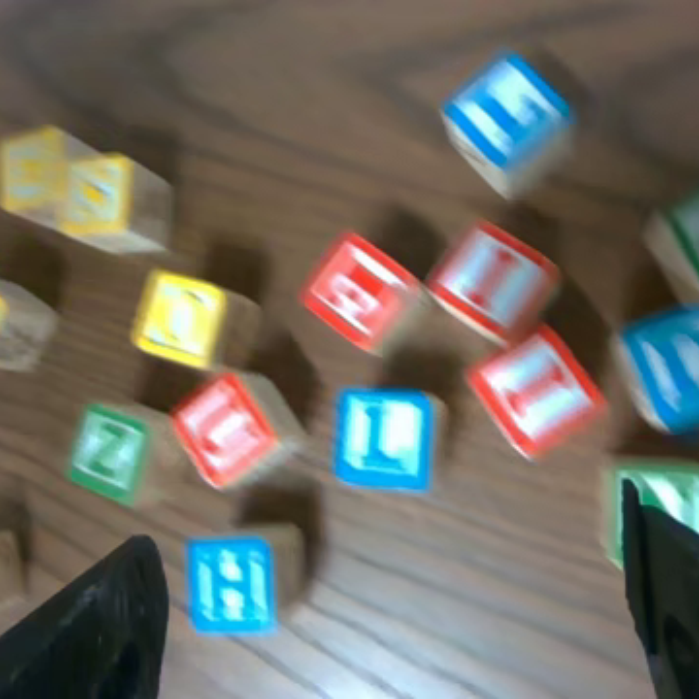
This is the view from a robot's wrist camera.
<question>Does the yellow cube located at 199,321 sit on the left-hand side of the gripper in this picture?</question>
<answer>Yes.</answer>
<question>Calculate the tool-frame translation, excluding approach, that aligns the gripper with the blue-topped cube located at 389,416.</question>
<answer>0.4 cm to the right, 3.5 cm down.</answer>
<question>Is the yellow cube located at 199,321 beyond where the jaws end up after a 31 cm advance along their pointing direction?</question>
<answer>No.</answer>
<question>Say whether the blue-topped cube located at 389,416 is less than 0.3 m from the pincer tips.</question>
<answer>Yes.</answer>
